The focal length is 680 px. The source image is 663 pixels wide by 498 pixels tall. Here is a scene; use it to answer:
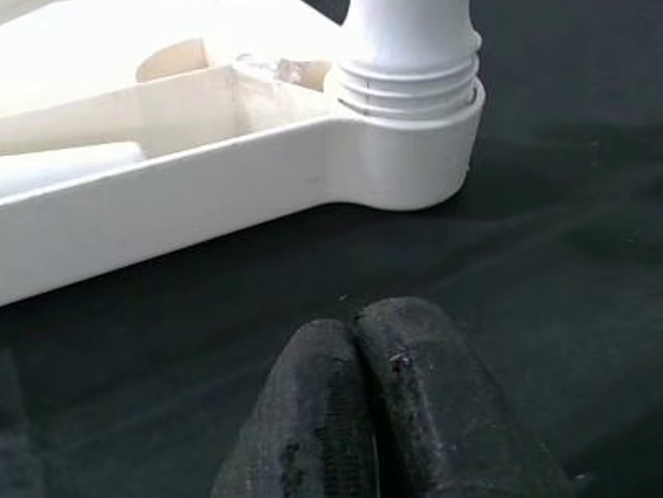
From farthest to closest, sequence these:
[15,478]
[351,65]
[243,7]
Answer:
[243,7], [351,65], [15,478]

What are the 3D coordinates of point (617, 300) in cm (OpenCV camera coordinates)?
(9.6, 1.7, 22.5)

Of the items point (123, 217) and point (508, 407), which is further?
point (123, 217)

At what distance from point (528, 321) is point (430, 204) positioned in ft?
0.195

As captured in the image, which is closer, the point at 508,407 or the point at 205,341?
the point at 508,407

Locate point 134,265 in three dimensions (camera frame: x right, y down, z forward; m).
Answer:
(-0.068, 0.006, 0.231)

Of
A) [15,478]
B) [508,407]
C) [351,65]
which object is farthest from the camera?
[351,65]

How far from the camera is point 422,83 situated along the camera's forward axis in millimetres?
214

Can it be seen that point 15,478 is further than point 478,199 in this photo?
No

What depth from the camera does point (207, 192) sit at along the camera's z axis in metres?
0.216

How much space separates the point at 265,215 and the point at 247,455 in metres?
0.174

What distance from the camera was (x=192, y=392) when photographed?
0.194 metres

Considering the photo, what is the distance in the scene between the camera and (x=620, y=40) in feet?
1.275

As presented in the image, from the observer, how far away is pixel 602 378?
20.0 cm

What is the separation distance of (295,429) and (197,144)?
0.648ft

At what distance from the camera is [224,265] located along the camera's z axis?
232 millimetres

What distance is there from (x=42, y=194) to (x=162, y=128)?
6.6 centimetres

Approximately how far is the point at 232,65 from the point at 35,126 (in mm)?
71

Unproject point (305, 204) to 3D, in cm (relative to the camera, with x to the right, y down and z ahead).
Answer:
(-1.0, -1.6, 24.4)

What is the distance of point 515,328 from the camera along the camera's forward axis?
213 millimetres

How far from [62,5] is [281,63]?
0.203 meters

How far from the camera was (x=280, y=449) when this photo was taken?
65mm

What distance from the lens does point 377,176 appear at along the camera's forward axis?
0.237 metres
